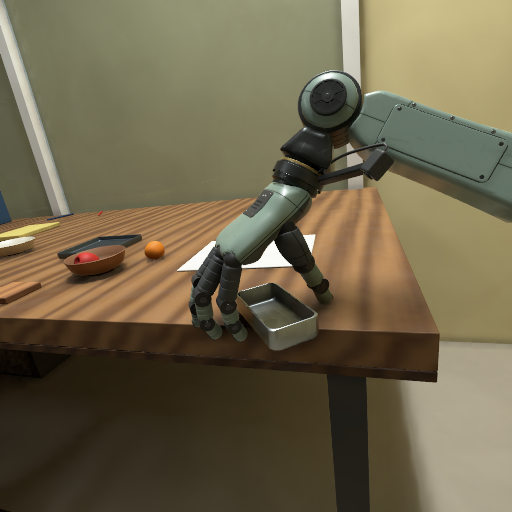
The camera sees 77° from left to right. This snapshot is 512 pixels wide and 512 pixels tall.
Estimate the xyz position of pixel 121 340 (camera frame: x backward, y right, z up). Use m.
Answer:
(-0.477, -0.199, -0.125)

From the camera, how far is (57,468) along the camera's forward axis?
113.8 cm

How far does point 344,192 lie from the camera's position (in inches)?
50.97

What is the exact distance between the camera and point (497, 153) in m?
0.312

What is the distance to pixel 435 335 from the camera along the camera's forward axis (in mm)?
344

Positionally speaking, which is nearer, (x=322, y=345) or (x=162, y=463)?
(x=322, y=345)

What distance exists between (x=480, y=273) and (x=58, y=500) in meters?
1.772

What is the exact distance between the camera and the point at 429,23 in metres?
1.150

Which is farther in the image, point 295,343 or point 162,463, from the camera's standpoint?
point 162,463

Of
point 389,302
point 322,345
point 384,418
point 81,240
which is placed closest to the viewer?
point 322,345

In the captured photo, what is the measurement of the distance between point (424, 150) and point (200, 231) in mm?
714

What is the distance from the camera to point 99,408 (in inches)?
55.01

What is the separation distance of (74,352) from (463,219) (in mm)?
1438

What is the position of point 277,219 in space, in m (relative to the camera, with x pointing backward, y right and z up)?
(-0.359, 0.024, 0.041)

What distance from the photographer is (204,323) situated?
0.395 meters

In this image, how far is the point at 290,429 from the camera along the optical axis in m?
1.166

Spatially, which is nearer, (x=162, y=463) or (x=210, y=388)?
(x=162, y=463)

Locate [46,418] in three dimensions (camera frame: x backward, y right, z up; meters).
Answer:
(-1.381, -0.896, -0.695)

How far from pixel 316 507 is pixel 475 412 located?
2.167 ft

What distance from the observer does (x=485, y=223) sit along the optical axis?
51.71 inches

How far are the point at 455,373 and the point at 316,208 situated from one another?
924 mm

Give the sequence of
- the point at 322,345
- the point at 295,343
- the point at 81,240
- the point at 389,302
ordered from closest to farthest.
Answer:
the point at 295,343 → the point at 322,345 → the point at 389,302 → the point at 81,240

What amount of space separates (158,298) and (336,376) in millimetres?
297
